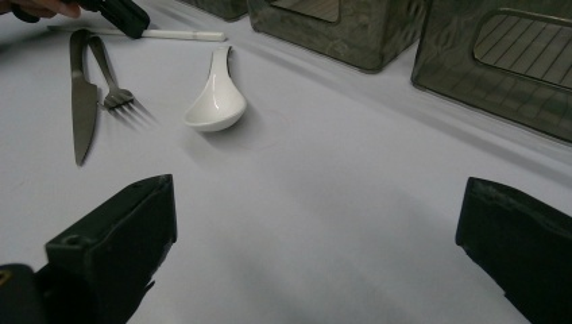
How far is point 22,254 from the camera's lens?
159mm

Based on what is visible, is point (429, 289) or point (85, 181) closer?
point (429, 289)

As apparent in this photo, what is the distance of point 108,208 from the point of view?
0.225ft

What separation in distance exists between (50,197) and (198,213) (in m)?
0.10

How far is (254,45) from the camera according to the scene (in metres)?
0.27

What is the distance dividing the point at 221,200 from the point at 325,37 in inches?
6.07

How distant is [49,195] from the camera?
0.606 ft

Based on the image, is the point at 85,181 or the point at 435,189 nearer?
the point at 435,189

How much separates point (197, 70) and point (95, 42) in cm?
14.8

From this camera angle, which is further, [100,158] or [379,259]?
[100,158]

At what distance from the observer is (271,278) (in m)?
0.13

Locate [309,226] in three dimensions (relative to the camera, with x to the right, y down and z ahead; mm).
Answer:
(12, 32, 148)

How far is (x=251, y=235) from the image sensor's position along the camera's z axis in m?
0.15

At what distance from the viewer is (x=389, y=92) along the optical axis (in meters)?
0.20

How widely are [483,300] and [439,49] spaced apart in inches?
5.70

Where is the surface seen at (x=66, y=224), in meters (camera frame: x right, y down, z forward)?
(-0.126, 0.036, 0.168)

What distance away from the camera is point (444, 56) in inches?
7.23
